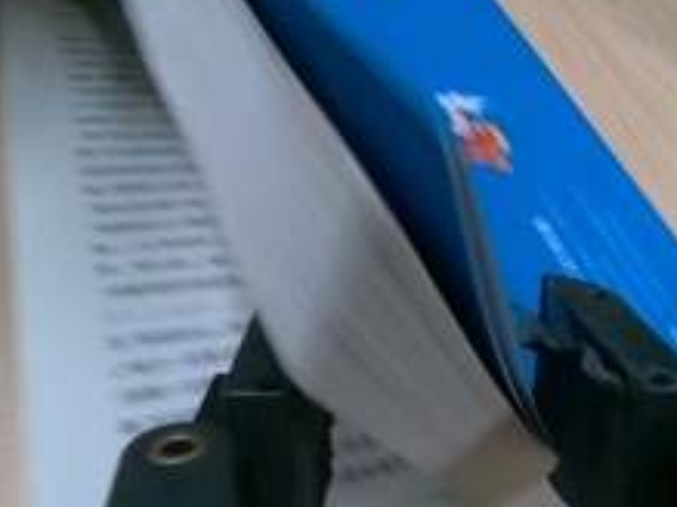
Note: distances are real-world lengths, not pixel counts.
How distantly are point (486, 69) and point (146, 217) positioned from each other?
117 mm

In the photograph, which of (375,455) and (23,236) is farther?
(23,236)

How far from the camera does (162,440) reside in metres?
0.071

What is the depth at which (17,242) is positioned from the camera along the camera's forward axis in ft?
0.582

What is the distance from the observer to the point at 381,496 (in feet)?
0.493

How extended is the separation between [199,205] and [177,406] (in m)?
0.065

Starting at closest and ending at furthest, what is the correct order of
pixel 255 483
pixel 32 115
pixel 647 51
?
pixel 255 483 → pixel 32 115 → pixel 647 51

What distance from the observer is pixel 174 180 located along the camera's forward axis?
0.664 ft

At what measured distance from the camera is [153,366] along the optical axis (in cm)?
16.1

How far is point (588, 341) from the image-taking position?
0.281 feet

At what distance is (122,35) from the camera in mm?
242

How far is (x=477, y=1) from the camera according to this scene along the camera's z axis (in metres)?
0.248

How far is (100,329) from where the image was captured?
16.5 cm

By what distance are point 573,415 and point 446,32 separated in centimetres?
17.5

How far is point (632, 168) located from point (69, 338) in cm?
20.5

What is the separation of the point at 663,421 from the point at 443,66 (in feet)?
0.544

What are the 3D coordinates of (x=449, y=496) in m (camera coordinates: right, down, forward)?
(0.026, 0.057, 0.153)

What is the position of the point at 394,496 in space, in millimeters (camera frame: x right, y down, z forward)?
(13, 56, 151)

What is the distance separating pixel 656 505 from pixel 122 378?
12.1cm

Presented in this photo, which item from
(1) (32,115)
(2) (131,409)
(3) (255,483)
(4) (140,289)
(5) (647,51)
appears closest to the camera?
(3) (255,483)

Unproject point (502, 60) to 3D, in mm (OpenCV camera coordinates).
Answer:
(55, -64, 224)

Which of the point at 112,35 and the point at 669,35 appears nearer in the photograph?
the point at 112,35
